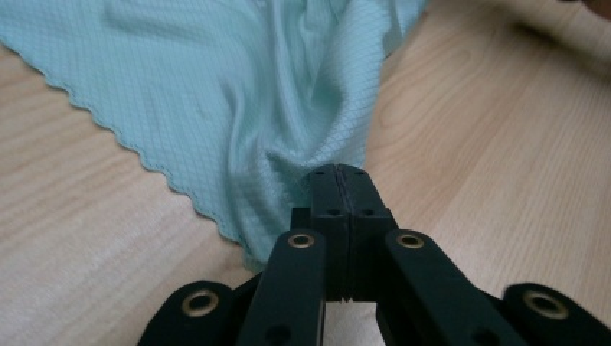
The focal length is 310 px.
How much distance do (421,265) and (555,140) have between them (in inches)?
6.74

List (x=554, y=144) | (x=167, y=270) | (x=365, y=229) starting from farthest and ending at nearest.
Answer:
(x=554, y=144)
(x=167, y=270)
(x=365, y=229)

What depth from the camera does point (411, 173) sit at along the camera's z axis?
0.142 metres

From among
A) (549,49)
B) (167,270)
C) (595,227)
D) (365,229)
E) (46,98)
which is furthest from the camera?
(549,49)

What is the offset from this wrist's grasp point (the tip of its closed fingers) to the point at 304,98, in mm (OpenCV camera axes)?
(-10, -41, 26)

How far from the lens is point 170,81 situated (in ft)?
0.458

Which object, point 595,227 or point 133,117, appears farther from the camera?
point 595,227

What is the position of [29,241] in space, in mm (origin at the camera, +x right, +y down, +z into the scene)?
(-85, 21, 96)

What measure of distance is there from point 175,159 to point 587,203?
19.7cm

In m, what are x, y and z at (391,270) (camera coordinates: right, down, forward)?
(0.018, 0.021, 0.066)

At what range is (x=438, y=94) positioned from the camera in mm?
176

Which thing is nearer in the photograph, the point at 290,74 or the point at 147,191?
the point at 147,191

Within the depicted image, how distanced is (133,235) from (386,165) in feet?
0.342

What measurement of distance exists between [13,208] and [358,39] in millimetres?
138

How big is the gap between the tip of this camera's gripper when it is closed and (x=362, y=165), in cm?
3.0

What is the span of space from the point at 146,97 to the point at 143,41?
0.036 meters

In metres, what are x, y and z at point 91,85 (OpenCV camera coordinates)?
(-0.089, -0.036, 0.129)

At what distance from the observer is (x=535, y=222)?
5.64 inches

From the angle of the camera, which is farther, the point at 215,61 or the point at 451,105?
the point at 451,105

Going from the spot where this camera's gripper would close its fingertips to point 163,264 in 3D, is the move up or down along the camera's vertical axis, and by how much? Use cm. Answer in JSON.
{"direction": "down", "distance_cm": 2.2}

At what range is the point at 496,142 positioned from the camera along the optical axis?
166 mm

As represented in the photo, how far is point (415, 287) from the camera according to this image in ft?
0.184

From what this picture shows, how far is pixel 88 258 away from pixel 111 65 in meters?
0.086

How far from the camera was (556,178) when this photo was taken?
0.162 m

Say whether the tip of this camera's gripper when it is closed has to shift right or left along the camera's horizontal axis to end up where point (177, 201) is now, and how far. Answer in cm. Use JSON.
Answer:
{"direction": "left", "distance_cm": 5.6}

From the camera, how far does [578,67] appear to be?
0.229 m

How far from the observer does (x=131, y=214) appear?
106 mm
